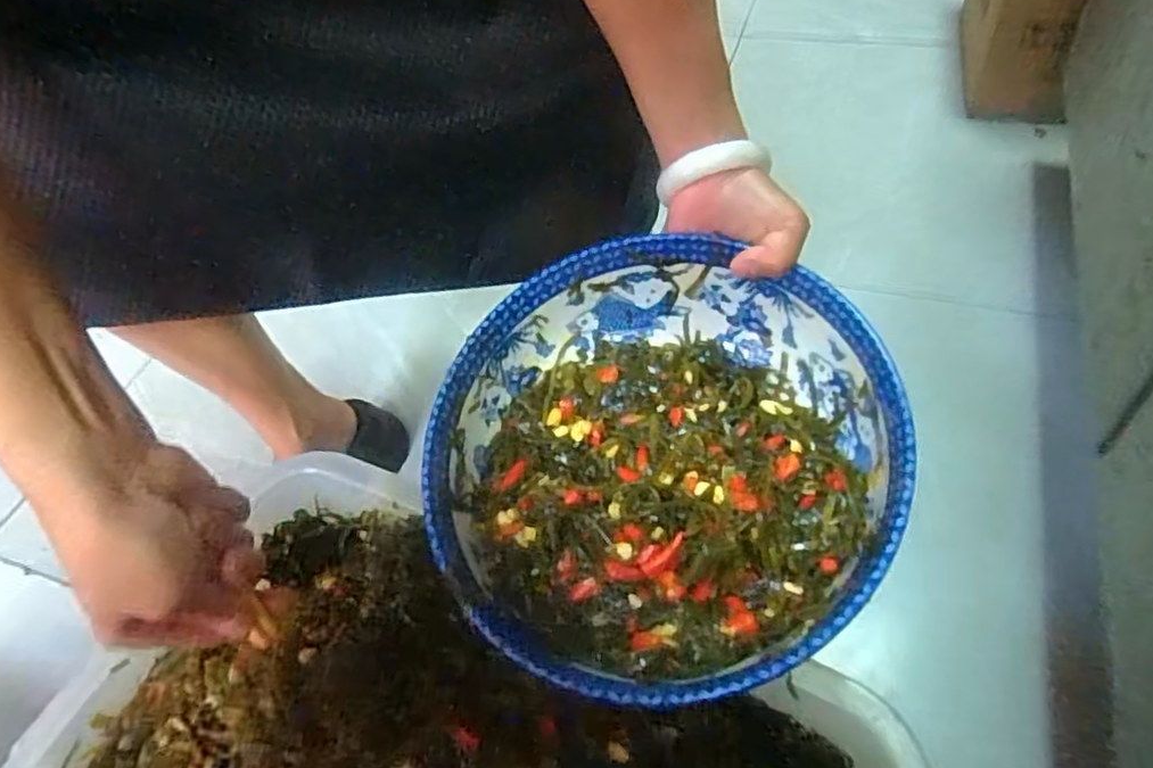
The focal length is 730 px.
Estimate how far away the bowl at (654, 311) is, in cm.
39.8
